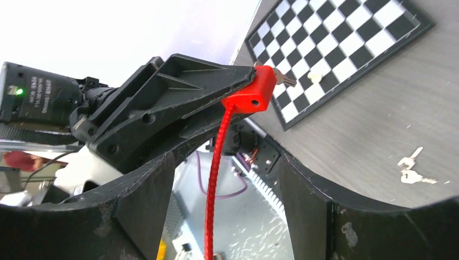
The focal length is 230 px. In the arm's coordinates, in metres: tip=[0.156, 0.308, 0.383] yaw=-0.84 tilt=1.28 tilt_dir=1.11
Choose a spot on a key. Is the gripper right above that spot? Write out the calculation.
Key: at (407, 162)
Where the gripper would land: (402, 172)
Error right in the picture ≈ 0.008 m
Error up in the picture ≈ 0.015 m
Picture right, in the arm's axes = (cos(yaw), sin(yaw)) = (cos(-0.84), sin(-0.84)) = (0.667, -0.745)
Picture up, in the arm's axes = (-sin(yaw), cos(yaw)) = (0.745, 0.667)
Move = error right · picture right + error up · picture up = 0.008 · (0.667, -0.745) + 0.015 · (0.745, 0.667) = (0.017, 0.004) m
Target = tip + move = (0.156, 0.308) + (0.017, 0.004) = (0.173, 0.312) m
Distance to move = √(0.017² + 0.004²) = 0.017 m
Lined up (within 0.02 m)? 0.017 < 0.02, so yes
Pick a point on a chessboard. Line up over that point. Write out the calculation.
Chessboard: at (330, 38)
Where the gripper would land: (402, 172)
Error right in the picture ≈ -0.082 m
Error up in the picture ≈ 0.274 m
Picture right, in the arm's axes = (cos(yaw), sin(yaw)) = (cos(-0.84), sin(-0.84)) = (0.667, -0.745)
Picture up, in the arm's axes = (-sin(yaw), cos(yaw)) = (0.745, 0.667)
Move = error right · picture right + error up · picture up = -0.082 · (0.667, -0.745) + 0.274 · (0.745, 0.667) = (0.149, 0.244) m
Target = tip + move = (0.156, 0.308) + (0.149, 0.244) = (0.305, 0.552) m
Distance to move = √(0.149² + 0.244²) = 0.286 m
Lined up to begin with (within 0.02 m)? 0.286 ≥ 0.02, so no
